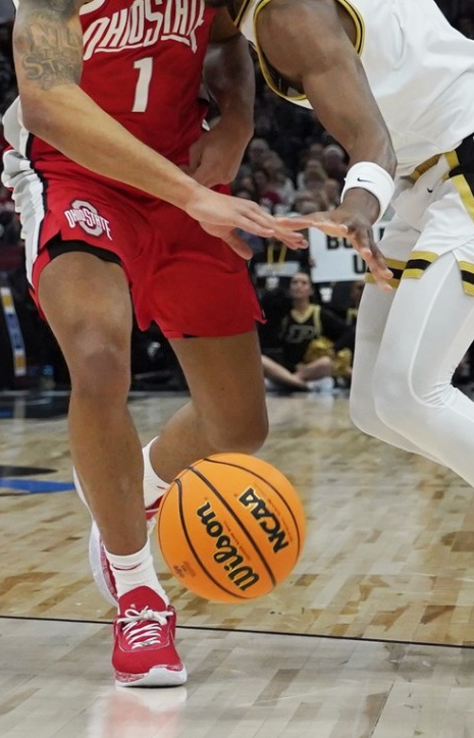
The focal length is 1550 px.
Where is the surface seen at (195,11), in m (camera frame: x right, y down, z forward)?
(-0.11, -0.90, 3.86)

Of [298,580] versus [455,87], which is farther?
[298,580]

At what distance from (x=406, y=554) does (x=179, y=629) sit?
141 centimetres

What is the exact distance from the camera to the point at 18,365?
1273 cm

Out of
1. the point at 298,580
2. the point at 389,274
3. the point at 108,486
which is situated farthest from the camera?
the point at 298,580

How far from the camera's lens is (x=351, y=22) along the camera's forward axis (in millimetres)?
3554

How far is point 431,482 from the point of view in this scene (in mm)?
7489

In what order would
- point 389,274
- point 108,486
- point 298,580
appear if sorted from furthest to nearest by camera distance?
1. point 298,580
2. point 108,486
3. point 389,274

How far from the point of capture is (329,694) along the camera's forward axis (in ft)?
11.2

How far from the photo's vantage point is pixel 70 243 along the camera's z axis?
12.2ft

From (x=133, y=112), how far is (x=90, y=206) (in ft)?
0.97

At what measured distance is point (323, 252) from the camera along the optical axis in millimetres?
13368

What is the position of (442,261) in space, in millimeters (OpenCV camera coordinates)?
(499, -260, 3732)

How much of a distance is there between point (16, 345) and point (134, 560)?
907 cm

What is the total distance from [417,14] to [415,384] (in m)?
0.93

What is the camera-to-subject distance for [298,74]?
340cm

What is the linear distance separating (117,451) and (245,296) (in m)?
0.64

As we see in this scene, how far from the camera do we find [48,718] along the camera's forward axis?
3.23 metres

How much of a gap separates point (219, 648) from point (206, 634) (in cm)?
18

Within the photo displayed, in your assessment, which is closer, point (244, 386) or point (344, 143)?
point (344, 143)

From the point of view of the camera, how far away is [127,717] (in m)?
3.25

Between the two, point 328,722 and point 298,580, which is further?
point 298,580

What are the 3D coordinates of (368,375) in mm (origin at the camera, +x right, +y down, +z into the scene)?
(331, 17, 3893)
